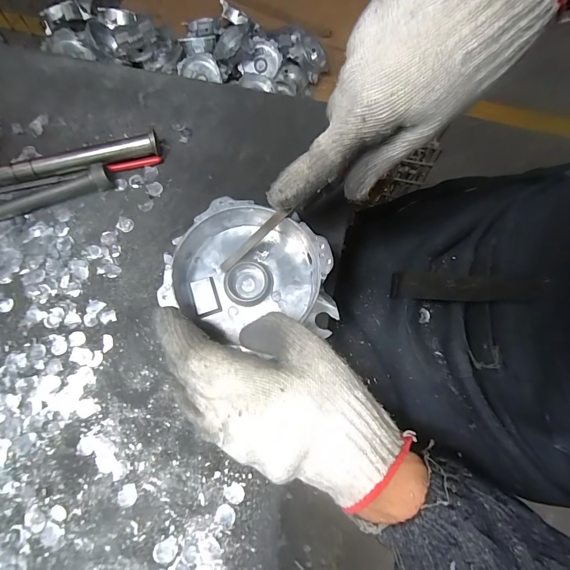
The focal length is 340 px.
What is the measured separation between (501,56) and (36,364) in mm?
403

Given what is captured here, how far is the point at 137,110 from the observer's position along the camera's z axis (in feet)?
1.228

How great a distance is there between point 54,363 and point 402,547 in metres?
0.301

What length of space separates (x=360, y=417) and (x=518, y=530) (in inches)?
4.68

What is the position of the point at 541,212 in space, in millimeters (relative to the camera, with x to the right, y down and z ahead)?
(209, -59, 292)

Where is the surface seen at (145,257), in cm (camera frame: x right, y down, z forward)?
(-13.7, -2.6, 32.3)

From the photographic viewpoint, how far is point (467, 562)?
20.1 centimetres

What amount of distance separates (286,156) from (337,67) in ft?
3.784

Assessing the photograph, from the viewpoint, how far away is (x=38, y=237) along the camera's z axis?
1.064 feet

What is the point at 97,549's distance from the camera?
253 mm

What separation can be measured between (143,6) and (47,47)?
0.615 metres

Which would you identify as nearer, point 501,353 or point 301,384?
point 301,384

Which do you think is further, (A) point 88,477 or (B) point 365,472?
(A) point 88,477

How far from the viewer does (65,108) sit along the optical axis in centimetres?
37.4

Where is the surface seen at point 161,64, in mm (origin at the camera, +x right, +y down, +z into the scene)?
(-385, -678, 1024)

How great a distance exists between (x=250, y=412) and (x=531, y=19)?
25.5 cm

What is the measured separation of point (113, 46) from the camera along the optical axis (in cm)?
98.6

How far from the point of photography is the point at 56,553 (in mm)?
252

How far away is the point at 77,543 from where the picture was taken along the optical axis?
0.833 feet

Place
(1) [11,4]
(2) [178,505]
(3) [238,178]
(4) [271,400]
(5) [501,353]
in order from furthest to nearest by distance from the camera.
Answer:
(1) [11,4] > (3) [238,178] > (5) [501,353] > (2) [178,505] > (4) [271,400]

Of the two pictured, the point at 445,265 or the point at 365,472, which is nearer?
the point at 365,472

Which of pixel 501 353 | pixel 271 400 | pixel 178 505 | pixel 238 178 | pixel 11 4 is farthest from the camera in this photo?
pixel 11 4

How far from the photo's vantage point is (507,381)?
293mm
